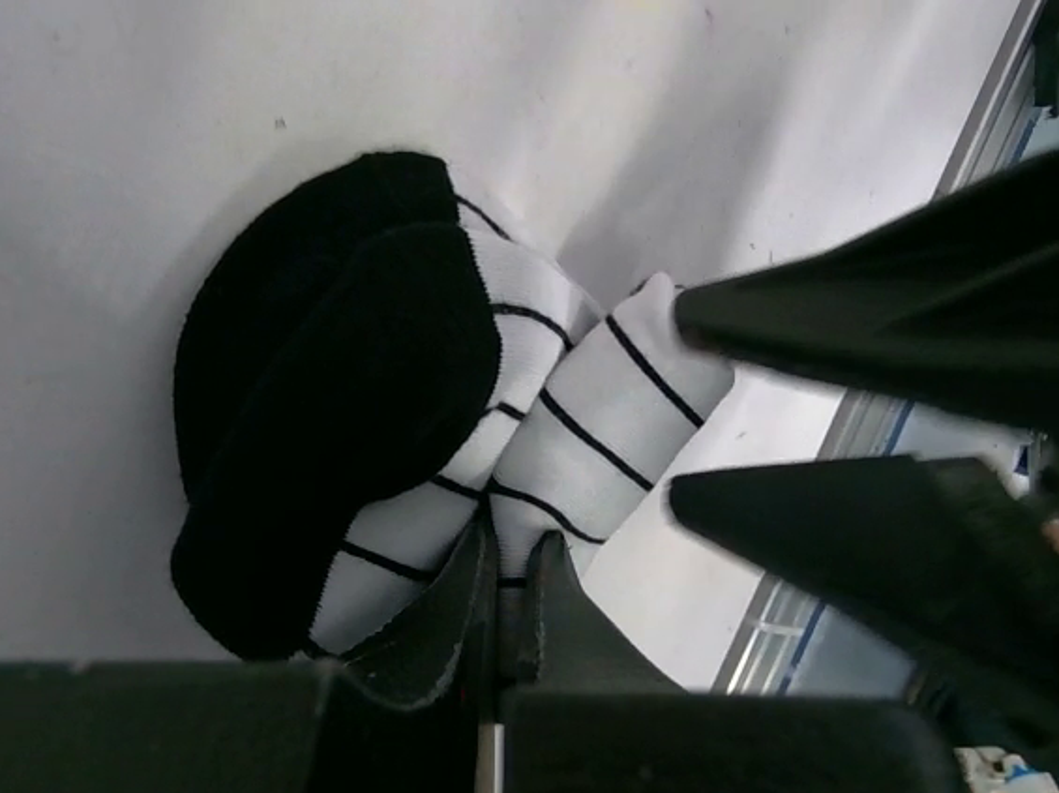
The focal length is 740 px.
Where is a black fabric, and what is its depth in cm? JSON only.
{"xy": [332, 385], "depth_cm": 10.5}
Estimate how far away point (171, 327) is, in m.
0.10
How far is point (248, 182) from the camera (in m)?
0.10
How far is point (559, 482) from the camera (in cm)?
13.7
